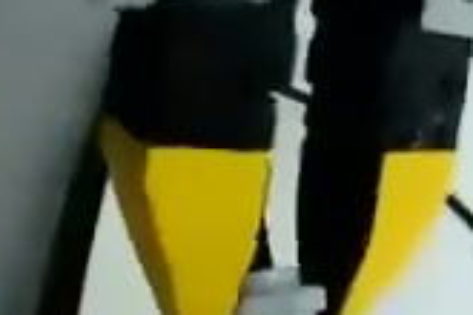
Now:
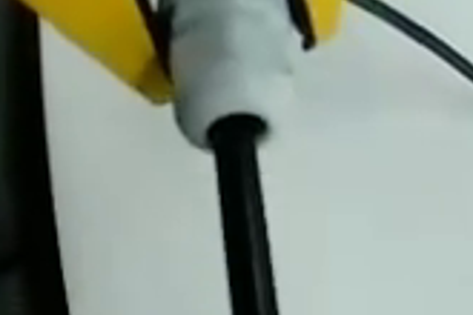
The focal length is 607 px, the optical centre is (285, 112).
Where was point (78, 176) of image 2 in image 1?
out of view
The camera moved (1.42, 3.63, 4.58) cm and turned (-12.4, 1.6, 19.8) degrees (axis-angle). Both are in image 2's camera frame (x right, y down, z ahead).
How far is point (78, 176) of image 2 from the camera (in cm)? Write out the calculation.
Match in image 1: out of view, so can't triangulate
Depth by eye ≈ 20.2 cm
